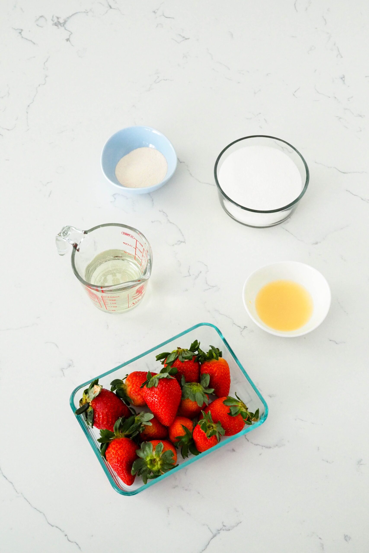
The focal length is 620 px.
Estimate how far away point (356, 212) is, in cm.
79.2
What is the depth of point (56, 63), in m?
0.89
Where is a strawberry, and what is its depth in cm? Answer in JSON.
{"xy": [122, 445], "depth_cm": 62.0}
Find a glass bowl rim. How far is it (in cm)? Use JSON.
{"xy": [249, 208], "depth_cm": 74.8}
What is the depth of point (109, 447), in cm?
62.6
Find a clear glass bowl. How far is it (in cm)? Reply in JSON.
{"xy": [151, 364], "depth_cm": 70.2}
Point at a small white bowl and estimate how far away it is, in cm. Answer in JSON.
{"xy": [299, 277], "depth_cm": 73.7}
